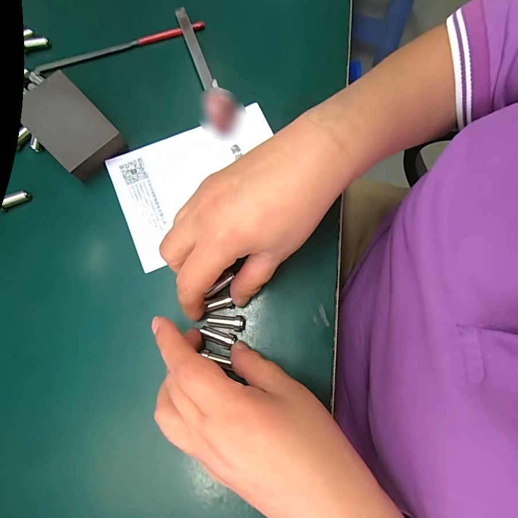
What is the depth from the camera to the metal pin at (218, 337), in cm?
24.0
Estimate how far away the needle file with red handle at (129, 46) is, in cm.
30.7
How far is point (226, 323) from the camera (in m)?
0.237
